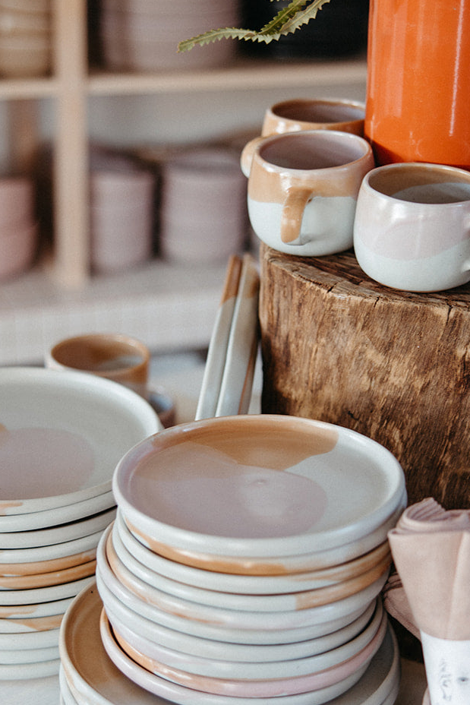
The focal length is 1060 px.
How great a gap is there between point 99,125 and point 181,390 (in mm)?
1449

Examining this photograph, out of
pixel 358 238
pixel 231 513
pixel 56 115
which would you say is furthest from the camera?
pixel 56 115

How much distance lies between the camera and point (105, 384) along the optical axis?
3.39ft

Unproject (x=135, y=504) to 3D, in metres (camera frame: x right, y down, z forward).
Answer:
(-0.07, 0.11, 0.73)

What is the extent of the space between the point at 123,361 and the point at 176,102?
5.52 feet

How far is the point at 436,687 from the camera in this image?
2.22 feet

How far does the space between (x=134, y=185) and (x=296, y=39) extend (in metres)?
0.49

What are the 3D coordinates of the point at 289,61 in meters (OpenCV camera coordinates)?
(0.12, -0.66, 2.51)

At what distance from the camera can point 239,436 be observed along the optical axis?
0.85 m

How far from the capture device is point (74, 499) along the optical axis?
0.85 m

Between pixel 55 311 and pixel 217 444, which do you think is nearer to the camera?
pixel 217 444

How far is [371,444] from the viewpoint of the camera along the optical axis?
2.67 ft

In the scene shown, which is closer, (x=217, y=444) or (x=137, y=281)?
(x=217, y=444)

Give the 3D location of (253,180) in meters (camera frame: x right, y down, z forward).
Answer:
(0.02, -0.15, 0.93)

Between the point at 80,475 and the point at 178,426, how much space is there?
122 millimetres

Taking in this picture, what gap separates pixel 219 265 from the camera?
2.55 m

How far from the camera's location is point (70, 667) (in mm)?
770

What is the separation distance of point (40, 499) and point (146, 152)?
1.99 meters

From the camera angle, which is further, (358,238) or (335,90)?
(335,90)

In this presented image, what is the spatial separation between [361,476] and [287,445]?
8 centimetres

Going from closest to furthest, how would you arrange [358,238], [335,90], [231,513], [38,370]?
[231,513] < [358,238] < [38,370] < [335,90]

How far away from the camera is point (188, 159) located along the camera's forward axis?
8.47ft

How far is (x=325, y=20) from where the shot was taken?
2.41 meters
